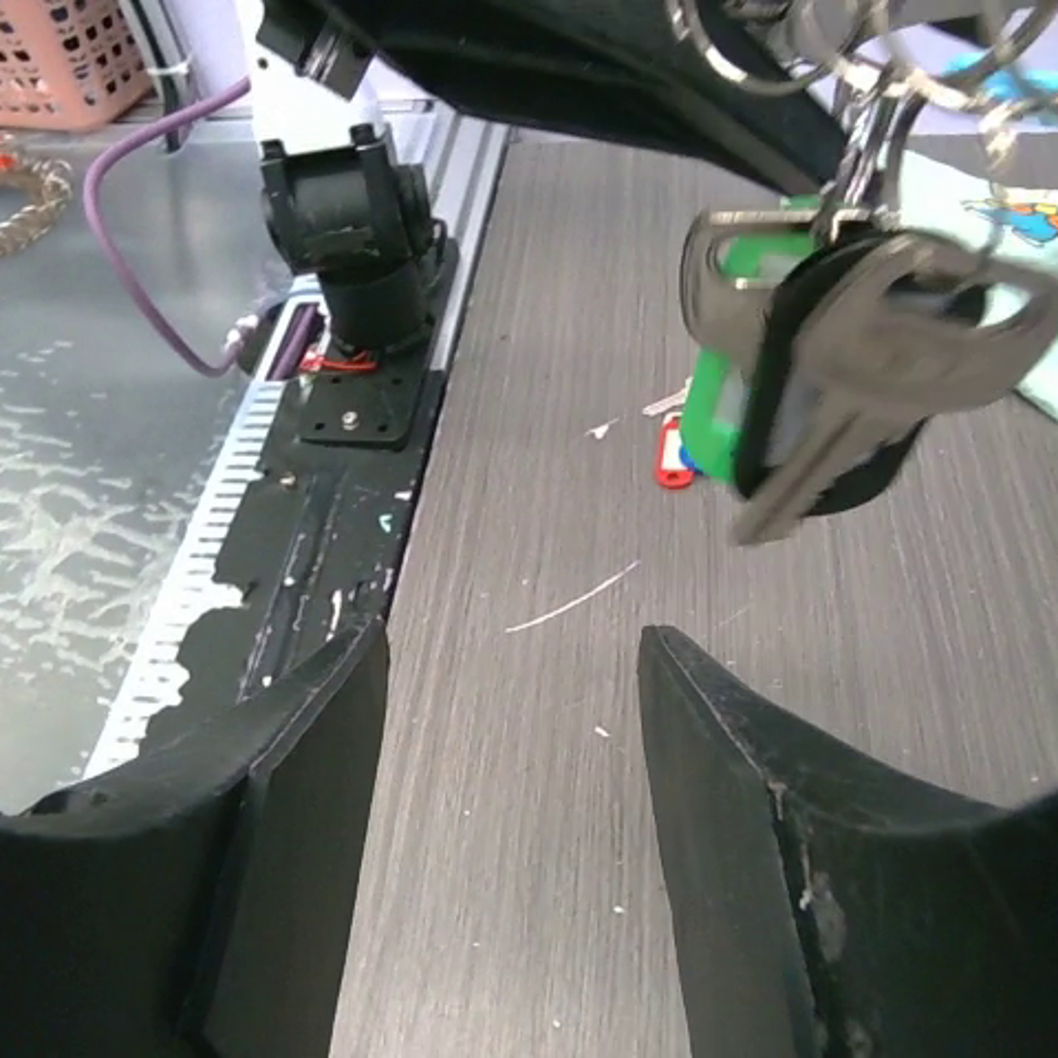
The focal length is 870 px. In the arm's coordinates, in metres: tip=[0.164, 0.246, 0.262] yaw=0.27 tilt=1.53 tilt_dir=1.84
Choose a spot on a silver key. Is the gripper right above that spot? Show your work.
Silver key: pixel (884, 364)
Spot straight below the gripper: (549, 964)
Error right in the picture ≈ 0.046 m
Error up in the picture ≈ -0.004 m
Picture right, in the arm's axes = (cos(yaw), sin(yaw)) = (cos(0.27), sin(0.27)) = (0.964, 0.267)
Picture up, in the arm's axes = (-sin(yaw), cos(yaw)) = (-0.267, 0.964)
Move = error right × picture right + error up × picture up = 0.046 × (0.964, 0.267) + (-0.004) × (-0.267, 0.964) = (0.045, 0.008) m
Target = tip + move = (0.164, 0.246) + (0.045, 0.008) = (0.209, 0.254) m
Distance to move = √(0.045² + 0.008²) = 0.046 m
Lined up (within 0.02 m)? 0.046 ≥ 0.02, so no
